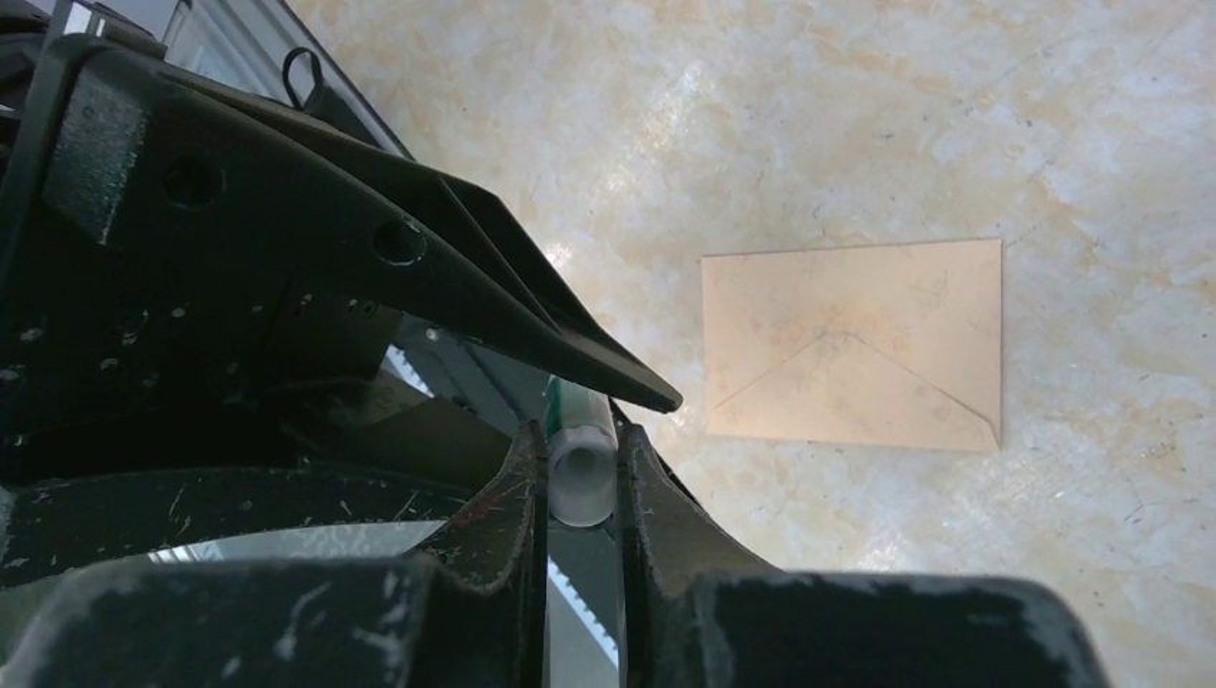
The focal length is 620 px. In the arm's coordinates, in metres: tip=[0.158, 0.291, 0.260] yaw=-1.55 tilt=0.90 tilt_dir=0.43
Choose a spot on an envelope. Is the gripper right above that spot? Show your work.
Envelope: pixel (855, 330)
Spot straight below the gripper: (782, 359)
Offset right in the picture ≈ 0.039 m
Offset up in the picture ≈ 0.017 m
Picture right, in the arm's axes = (cos(yaw), sin(yaw)) = (cos(-1.55), sin(-1.55)) = (0.021, -1.000)
Picture up, in the arm's axes = (-sin(yaw), cos(yaw)) = (1.000, 0.021)
Move = offset right × picture right + offset up × picture up = 0.039 × (0.021, -1.000) + 0.017 × (1.000, 0.021) = (0.018, -0.039) m
Goal = tip + move = (0.158, 0.291) + (0.018, -0.039) = (0.176, 0.252) m
Length of the move = √(0.018² + (-0.039)²) = 0.043 m
Lined up (within 0.02 m)? 0.043 ≥ 0.02, so no
